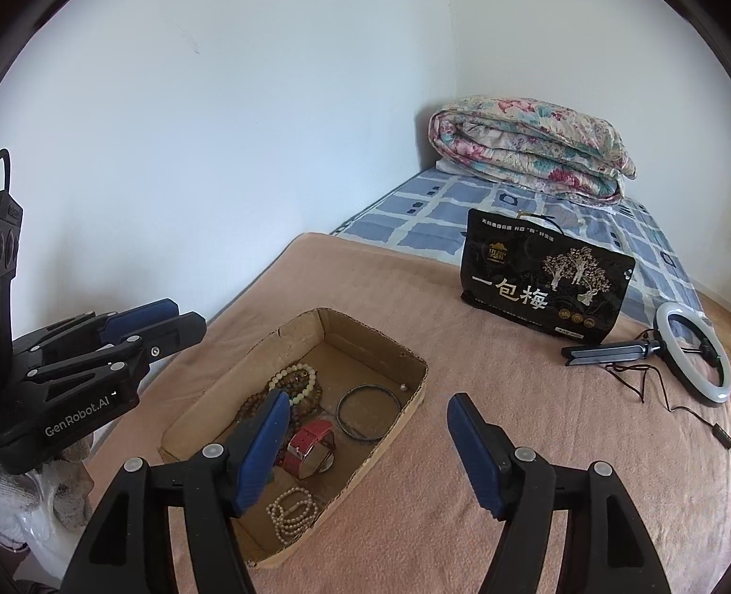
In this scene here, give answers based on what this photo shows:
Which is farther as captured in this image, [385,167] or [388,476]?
[385,167]

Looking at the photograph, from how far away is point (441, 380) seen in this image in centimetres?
33.2

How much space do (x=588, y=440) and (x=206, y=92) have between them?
2.278 feet

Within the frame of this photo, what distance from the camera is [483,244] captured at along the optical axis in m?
0.36

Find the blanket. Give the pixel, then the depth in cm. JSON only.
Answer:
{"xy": [458, 509], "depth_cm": 21.2}

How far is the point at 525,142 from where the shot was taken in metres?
0.76

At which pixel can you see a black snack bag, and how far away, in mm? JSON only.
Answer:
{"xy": [548, 288], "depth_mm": 331}

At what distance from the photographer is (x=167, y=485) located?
56 mm

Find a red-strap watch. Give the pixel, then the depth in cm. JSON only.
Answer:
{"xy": [311, 448], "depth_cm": 22.3}

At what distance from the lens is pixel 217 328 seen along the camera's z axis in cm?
42.8

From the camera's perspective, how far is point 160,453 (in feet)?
0.68

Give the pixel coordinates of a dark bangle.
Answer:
[369,407]

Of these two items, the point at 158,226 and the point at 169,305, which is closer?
the point at 169,305

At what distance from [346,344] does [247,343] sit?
0.506 feet

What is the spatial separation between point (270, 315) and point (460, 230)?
44.1 centimetres

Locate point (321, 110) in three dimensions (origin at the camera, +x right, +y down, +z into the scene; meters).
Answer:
(-0.094, -0.403, 0.530)

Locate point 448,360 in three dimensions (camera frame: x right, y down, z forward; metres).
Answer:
(0.104, 0.079, 0.352)

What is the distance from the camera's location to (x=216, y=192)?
15.83 inches

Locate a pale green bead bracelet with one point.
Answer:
(299,381)

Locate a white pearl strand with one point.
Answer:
[292, 509]

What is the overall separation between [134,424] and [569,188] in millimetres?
1263

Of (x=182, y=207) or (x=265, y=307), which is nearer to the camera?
(x=182, y=207)

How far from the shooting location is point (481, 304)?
16.33 inches
